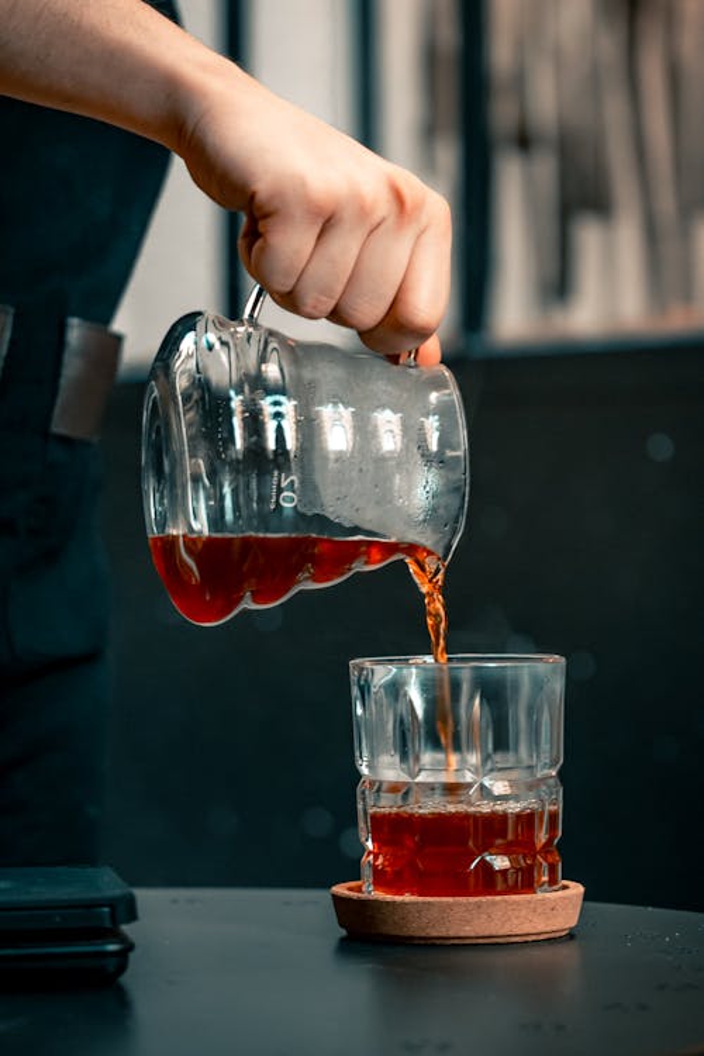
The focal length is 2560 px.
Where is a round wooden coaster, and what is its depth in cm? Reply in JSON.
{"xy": [456, 917], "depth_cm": 96.6}
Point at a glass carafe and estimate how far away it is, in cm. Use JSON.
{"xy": [292, 462], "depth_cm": 102.8}
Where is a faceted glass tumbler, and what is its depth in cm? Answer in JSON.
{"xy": [459, 773], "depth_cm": 99.3}
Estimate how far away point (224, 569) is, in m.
1.018
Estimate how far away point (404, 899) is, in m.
0.972
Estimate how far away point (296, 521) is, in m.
1.026
